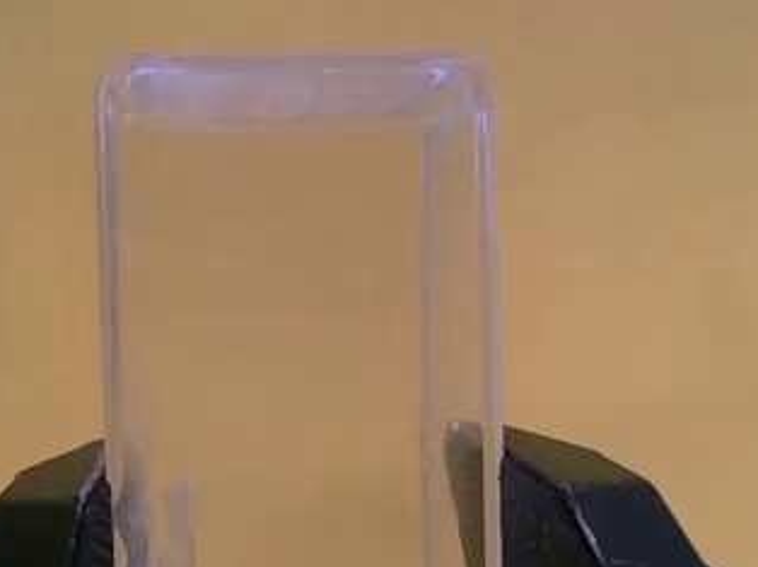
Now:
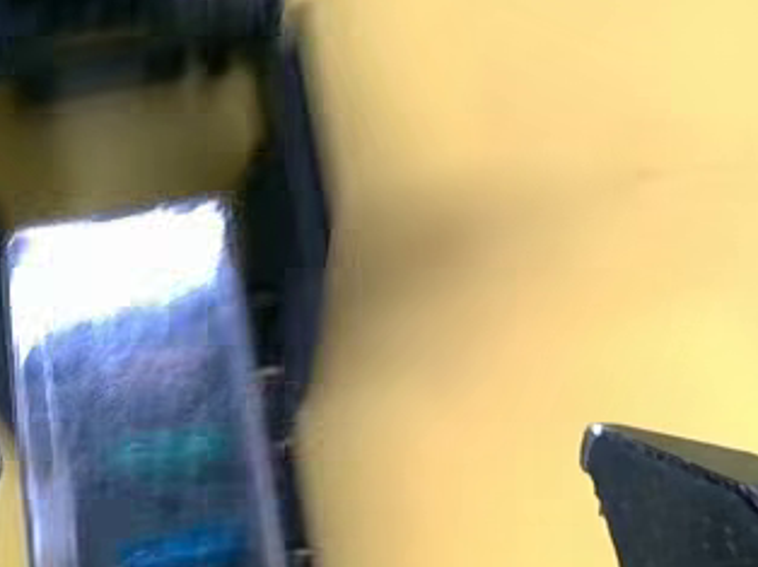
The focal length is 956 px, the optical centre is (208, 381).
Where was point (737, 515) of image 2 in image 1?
on the gripper
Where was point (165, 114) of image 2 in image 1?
out of view
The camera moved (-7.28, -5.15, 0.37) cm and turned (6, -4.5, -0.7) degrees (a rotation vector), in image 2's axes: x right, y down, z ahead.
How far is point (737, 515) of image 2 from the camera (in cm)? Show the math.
Same point in image 1: it moves with the camera, so can't triangulate
Depth by eye: about 7.5 cm
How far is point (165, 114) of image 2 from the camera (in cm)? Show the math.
Same point in image 1: out of view, so can't triangulate
Depth by eye: about 20.4 cm
